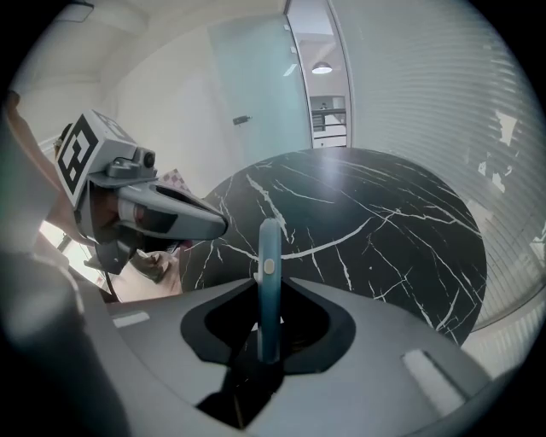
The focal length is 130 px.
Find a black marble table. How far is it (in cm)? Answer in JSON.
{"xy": [375, 230], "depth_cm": 17.8}
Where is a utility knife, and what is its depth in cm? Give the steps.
Location: (270, 255)
Opposite edges: (258, 291), (281, 291)
Size in pixels = 281 − 258 = 23 px
Real size ≈ 1.6 cm
Depth = focal length × real size / size in pixels = 130 × 1.6 / 23 = 9.0 cm
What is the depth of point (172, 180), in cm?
114.4
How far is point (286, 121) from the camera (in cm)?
137.5
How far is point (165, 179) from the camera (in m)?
1.074
